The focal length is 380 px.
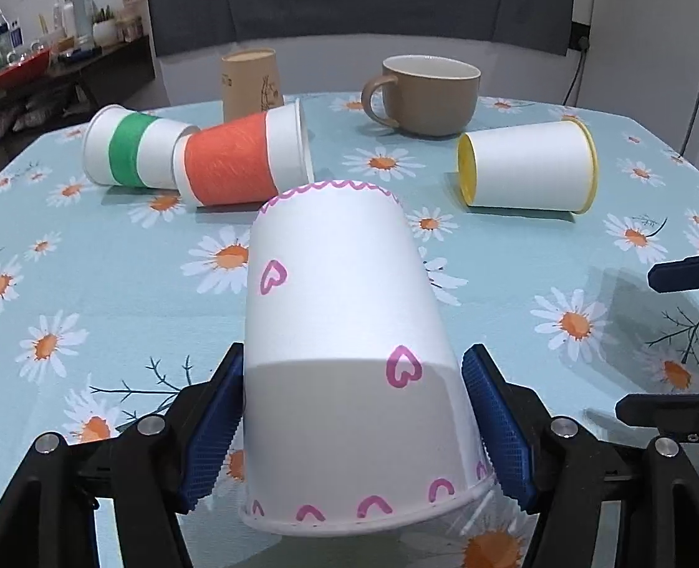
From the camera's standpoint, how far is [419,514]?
7.1 centimetres

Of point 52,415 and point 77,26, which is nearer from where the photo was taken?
point 52,415

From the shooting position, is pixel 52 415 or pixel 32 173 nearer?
pixel 52 415

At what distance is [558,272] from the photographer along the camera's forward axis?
0.718 feet

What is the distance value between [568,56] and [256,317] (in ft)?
3.930

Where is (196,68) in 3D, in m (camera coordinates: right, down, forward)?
(-0.417, -0.572, 0.858)

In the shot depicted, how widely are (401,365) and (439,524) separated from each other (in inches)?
3.37

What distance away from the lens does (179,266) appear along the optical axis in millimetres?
224

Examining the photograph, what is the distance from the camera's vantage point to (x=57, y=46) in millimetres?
664

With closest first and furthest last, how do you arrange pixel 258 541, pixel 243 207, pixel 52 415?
pixel 258 541
pixel 52 415
pixel 243 207

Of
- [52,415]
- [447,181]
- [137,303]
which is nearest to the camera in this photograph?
[52,415]

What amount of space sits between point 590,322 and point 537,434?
0.500 feet

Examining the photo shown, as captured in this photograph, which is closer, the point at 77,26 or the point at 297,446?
the point at 297,446

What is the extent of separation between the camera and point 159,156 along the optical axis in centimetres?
24.9

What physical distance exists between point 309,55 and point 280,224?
3.091 feet

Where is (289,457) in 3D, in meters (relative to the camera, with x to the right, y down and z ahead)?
(-0.013, 0.039, 0.078)

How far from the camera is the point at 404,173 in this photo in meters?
0.303

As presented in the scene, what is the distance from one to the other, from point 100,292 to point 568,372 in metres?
0.271

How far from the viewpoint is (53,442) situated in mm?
61

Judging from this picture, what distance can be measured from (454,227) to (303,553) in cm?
21.2

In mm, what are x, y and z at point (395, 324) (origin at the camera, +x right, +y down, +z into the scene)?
(11, 10, 90)

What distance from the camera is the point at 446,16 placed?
30.78 inches

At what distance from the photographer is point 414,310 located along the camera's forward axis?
95 millimetres
